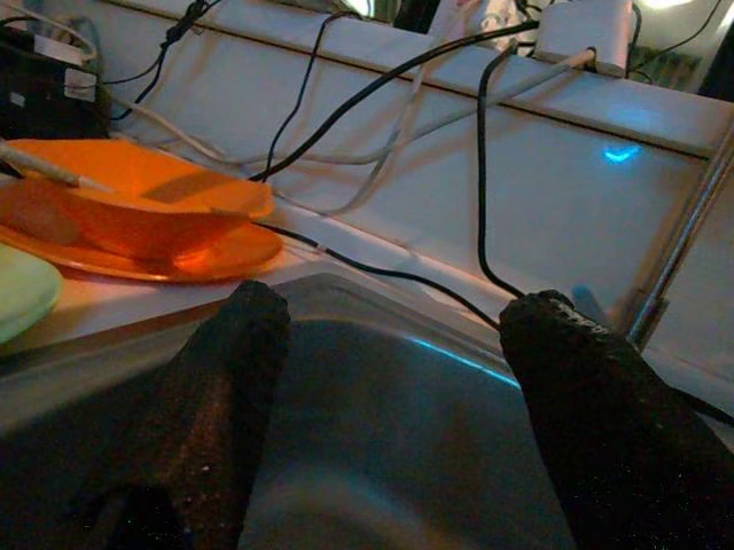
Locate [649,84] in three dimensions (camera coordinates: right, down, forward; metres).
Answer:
(0.221, -0.146, 0.355)

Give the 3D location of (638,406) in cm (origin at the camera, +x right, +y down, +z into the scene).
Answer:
(3.8, 1.9, 6.4)

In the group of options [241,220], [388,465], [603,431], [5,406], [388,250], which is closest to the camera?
[603,431]

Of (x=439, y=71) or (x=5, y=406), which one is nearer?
(x=5, y=406)

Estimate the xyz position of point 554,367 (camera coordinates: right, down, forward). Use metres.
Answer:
(0.033, 0.017, 0.081)

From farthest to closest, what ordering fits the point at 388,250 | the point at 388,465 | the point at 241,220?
1. the point at 388,250
2. the point at 388,465
3. the point at 241,220

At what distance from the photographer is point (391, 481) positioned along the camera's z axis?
1.303 feet

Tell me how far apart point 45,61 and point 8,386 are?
0.53m

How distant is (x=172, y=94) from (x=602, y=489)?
2.137ft

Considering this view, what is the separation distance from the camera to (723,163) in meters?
0.32

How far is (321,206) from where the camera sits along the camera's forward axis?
0.53 metres

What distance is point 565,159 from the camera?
40.3cm

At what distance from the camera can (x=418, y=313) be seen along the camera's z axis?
42.3 centimetres

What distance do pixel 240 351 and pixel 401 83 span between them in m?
0.43

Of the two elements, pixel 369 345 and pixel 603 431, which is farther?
pixel 369 345

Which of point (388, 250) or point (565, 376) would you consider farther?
point (388, 250)

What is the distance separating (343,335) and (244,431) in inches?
12.29

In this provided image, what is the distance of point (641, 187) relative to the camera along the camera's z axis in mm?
382

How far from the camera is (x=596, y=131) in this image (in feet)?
1.28

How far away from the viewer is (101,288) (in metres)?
0.30

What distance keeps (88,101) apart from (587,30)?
0.60 meters

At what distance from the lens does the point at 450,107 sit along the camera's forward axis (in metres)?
0.44

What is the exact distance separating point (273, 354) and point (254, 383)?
11 mm
